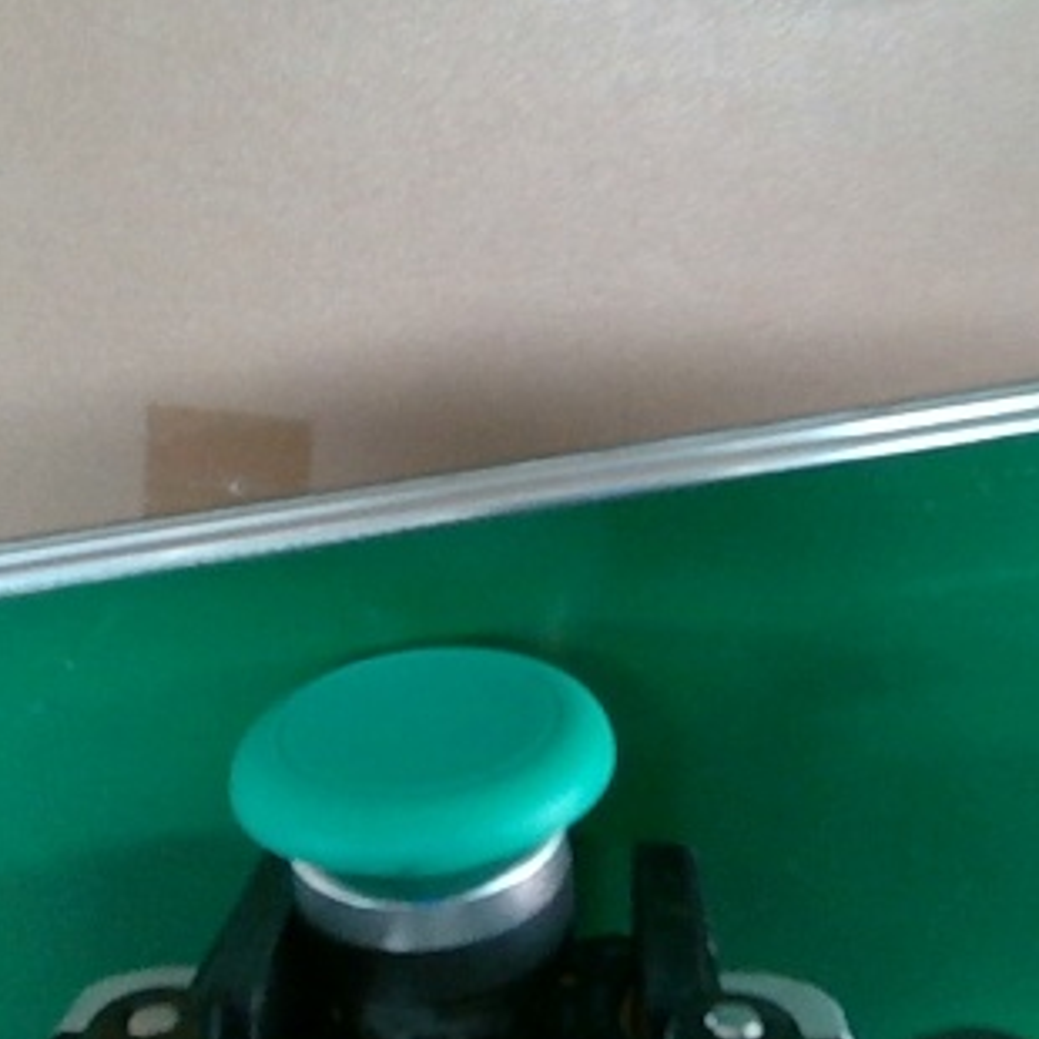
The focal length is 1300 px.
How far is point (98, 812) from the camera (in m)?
0.161
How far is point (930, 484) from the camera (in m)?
0.150
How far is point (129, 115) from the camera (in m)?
0.217
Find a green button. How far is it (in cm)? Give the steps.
Location: (434, 762)
Endpoints: (236, 764), (611, 764)
Span in the image = 611 − 236 = 375 px
Physical span ≈ 3.9 cm
Depth = focal length × physical span / span in the image = 1300 × 3.9 / 375 = 13.5 cm
